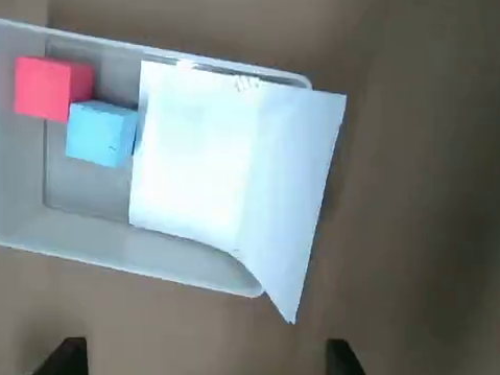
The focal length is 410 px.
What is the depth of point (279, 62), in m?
0.459
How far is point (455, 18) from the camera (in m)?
0.425
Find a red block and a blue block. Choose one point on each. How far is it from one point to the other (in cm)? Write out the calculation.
Red block: at (48, 83), depth ≈ 43.3 cm
Blue block: at (101, 129), depth ≈ 44.5 cm
Difference across the image ≈ 7.2 cm
Depth difference = 44.5 - 43.3 = 1.2 cm
Total distance = sqrt(difference across the image^2 + depth difference^2) = sqrt(7.2^2 + 1.2^2) = 7.3 cm
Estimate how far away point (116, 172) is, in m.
0.524
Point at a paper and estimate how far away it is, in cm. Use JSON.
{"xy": [232, 160], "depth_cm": 50.0}
